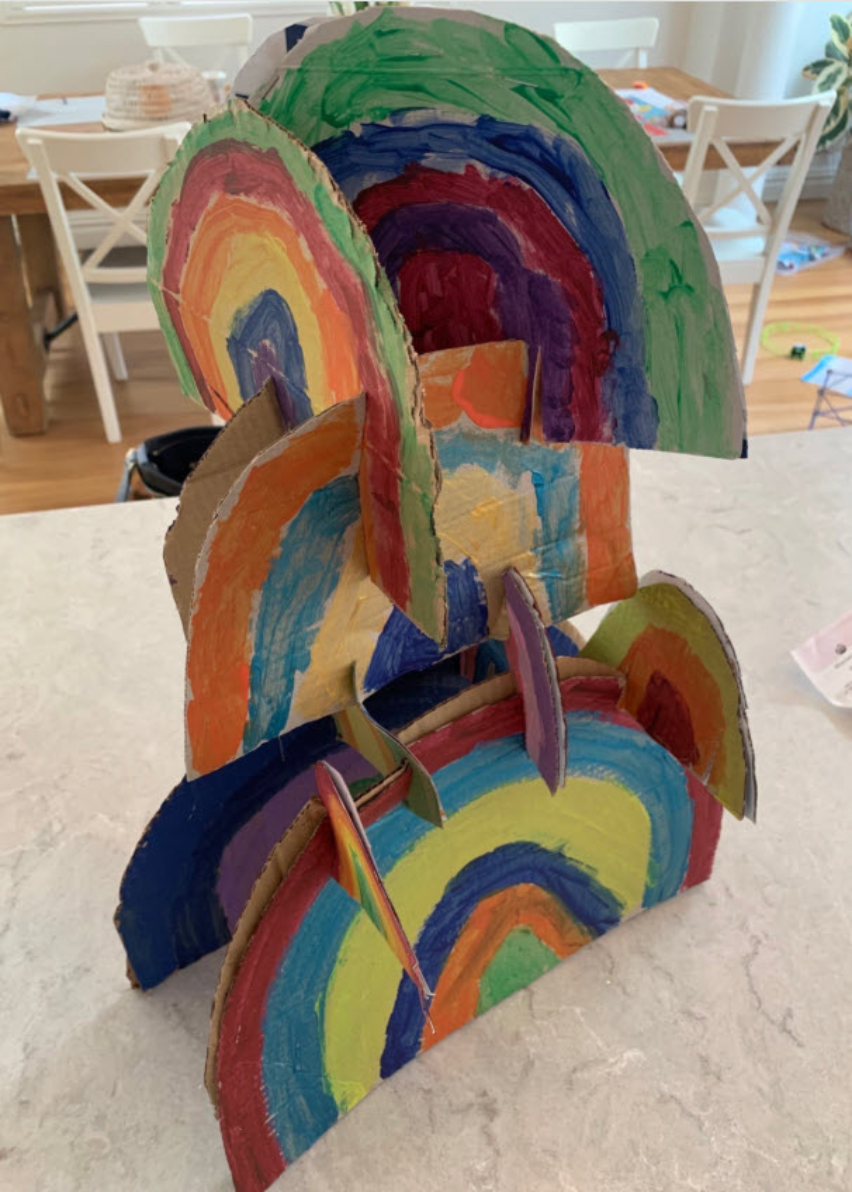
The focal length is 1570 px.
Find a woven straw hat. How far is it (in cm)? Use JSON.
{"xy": [155, 94], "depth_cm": 374.0}
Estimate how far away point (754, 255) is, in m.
4.105
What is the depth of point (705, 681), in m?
1.447
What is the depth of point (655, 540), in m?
2.023
